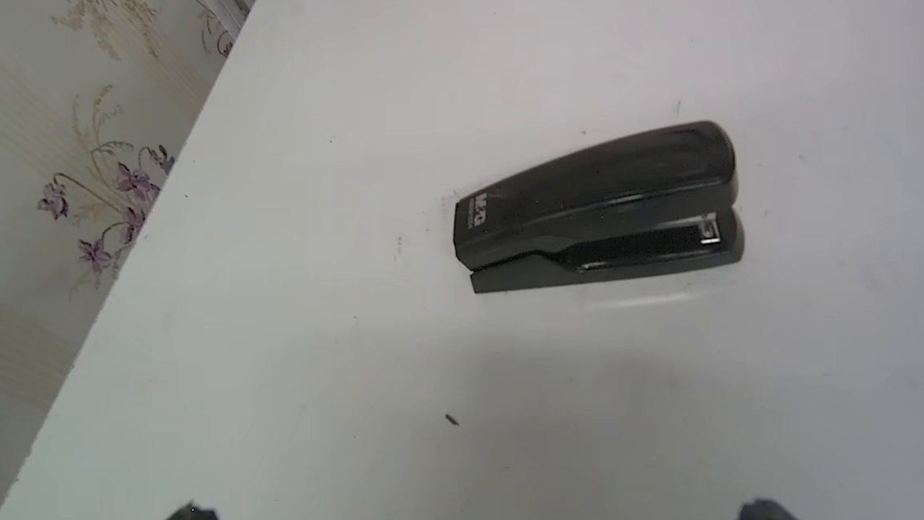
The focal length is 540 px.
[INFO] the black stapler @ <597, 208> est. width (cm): 5
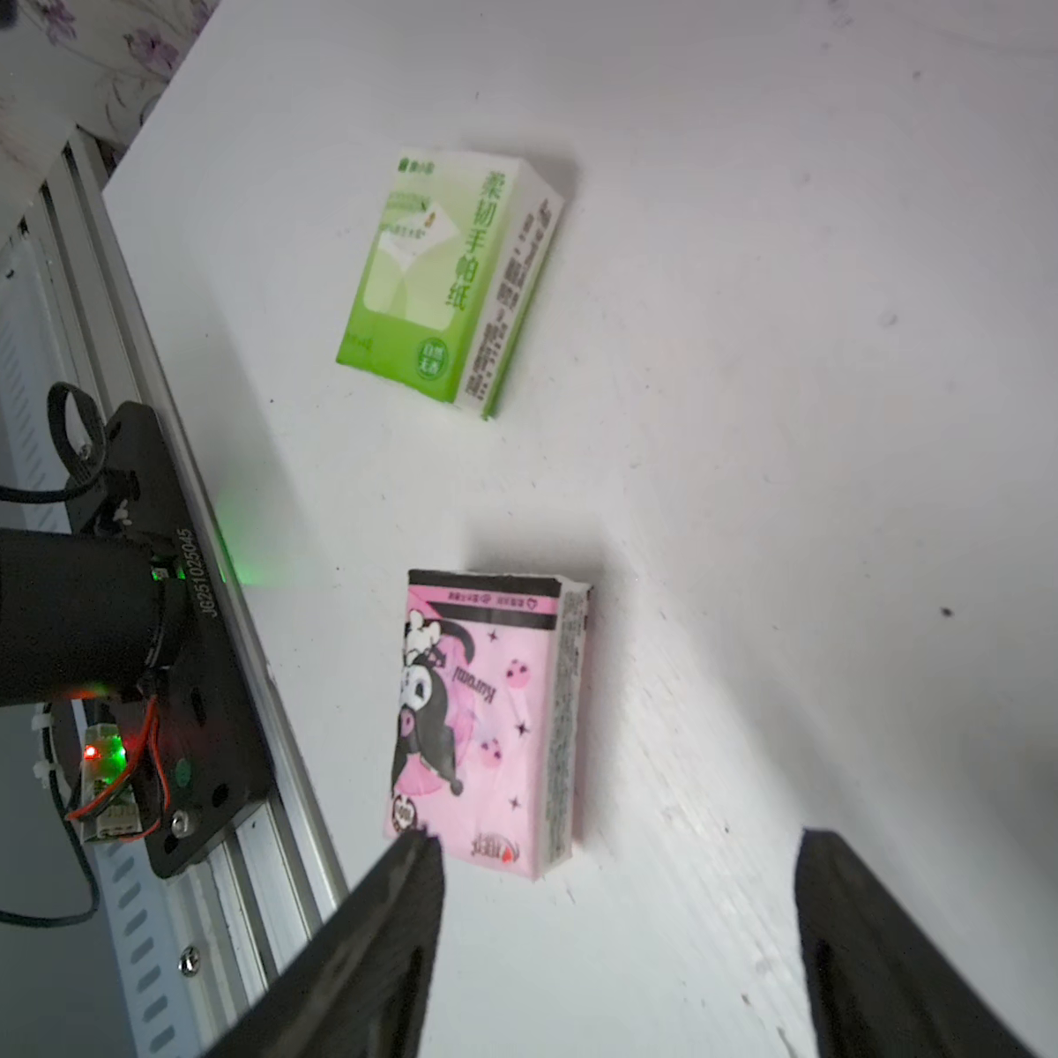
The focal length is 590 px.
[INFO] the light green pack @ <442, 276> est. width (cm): 5
